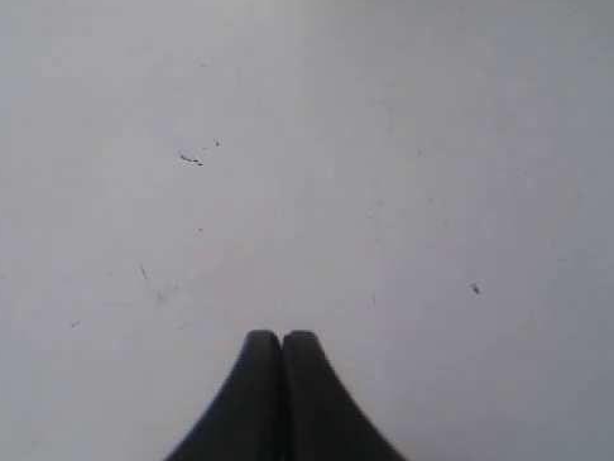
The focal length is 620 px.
By what amount is the surface at x=460, y=34 deeper than the surface at x=468, y=442? In cm, please.

15.4

please estimate depth for the surface at x=581, y=110
In cm, please.

32.5

camera to the surface at x=436, y=291 distance pls
In cm, please.

25.6

Camera-to-surface at x=302, y=59 range? In cm, please.

36.2

Along the viewing direction, how far away is the surface at x=603, y=263? In cm, please.

26.4

What distance is the surface at x=511, y=1 from the camera at? In cm, please.

39.0

Checking: how far is the surface at x=436, y=291 from the surface at x=460, y=34? In cm, please.

18.5

